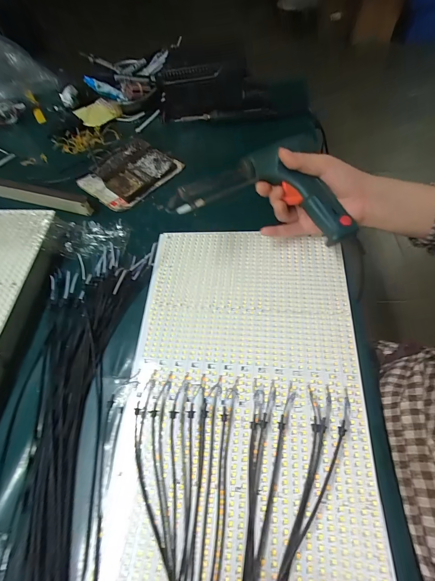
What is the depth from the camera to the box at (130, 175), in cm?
49.0
